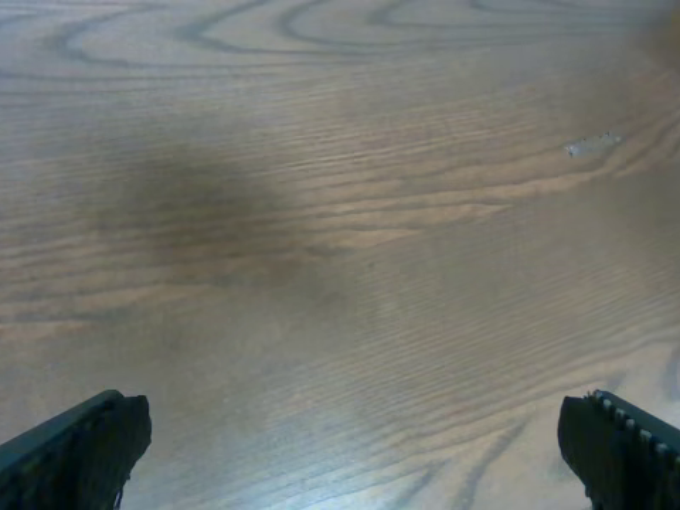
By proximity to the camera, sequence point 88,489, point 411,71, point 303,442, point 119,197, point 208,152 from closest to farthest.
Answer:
point 88,489 < point 303,442 < point 119,197 < point 208,152 < point 411,71

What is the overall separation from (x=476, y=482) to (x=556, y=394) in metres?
0.104

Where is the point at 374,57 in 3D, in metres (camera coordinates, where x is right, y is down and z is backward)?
(0.036, -0.205, -0.476)

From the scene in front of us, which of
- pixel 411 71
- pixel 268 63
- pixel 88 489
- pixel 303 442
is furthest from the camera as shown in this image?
pixel 411 71

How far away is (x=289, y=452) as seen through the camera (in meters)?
0.326

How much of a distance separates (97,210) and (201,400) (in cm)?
16.6

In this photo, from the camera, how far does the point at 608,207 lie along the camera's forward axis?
471 millimetres

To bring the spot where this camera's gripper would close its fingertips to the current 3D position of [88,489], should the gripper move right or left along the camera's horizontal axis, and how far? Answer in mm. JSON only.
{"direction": "left", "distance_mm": 48}

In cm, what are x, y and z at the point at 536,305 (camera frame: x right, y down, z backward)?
(17.8, 4.6, -41.0)

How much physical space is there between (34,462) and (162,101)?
0.390 metres

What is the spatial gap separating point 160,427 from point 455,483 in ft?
0.711

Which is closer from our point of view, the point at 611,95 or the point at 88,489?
the point at 88,489

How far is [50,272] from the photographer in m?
0.336

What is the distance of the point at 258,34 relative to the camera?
1.489 feet

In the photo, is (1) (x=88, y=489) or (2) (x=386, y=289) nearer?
(1) (x=88, y=489)

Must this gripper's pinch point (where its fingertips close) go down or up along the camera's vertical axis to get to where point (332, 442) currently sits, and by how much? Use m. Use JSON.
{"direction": "down", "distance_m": 0.102}

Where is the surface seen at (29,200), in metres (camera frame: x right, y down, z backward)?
(-0.233, -0.041, -0.351)

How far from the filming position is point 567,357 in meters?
0.398

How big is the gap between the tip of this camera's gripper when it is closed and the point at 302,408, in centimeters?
25.7

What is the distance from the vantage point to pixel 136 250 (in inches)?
13.95

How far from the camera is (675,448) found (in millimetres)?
68

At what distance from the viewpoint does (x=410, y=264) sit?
398mm

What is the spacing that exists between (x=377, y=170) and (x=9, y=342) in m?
0.311

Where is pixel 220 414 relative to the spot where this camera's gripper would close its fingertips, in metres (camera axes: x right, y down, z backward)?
(-0.086, 0.078, -0.230)

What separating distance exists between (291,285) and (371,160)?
0.473ft

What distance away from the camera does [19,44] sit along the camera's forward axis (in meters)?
0.396
